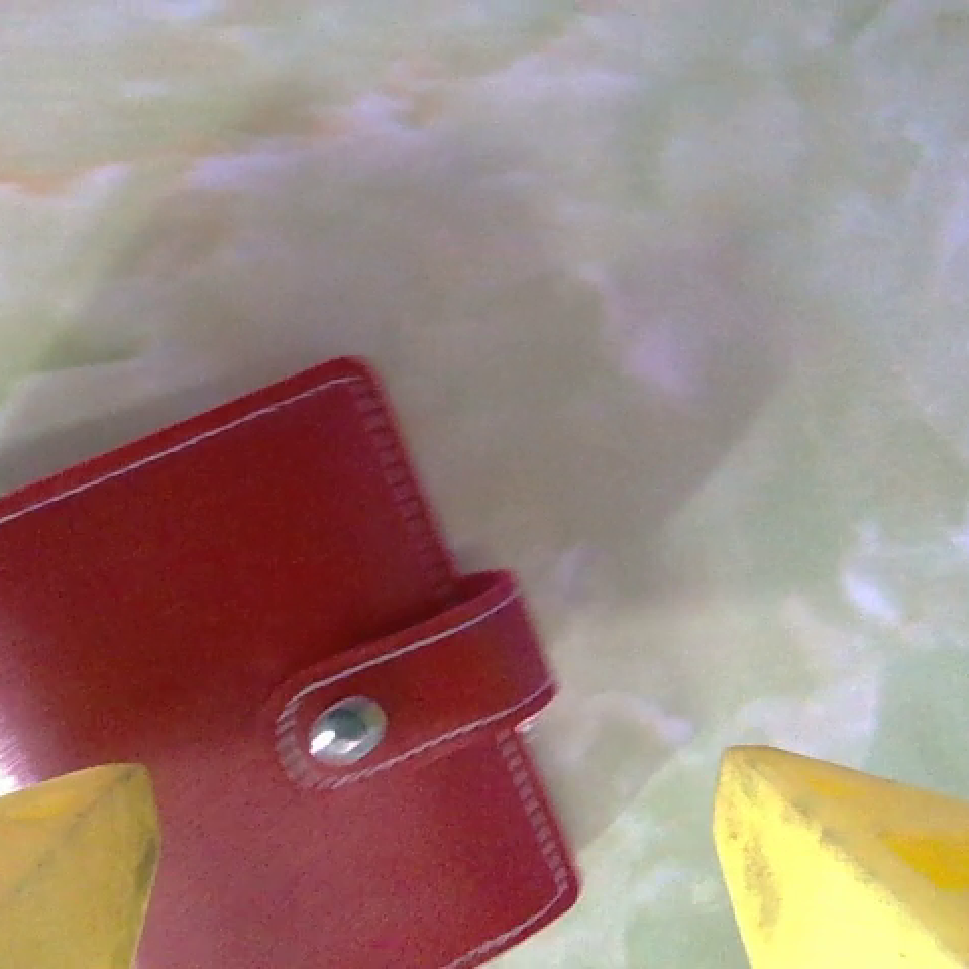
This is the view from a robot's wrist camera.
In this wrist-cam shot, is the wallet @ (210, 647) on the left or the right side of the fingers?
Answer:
left
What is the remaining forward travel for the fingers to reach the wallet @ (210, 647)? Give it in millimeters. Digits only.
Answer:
27
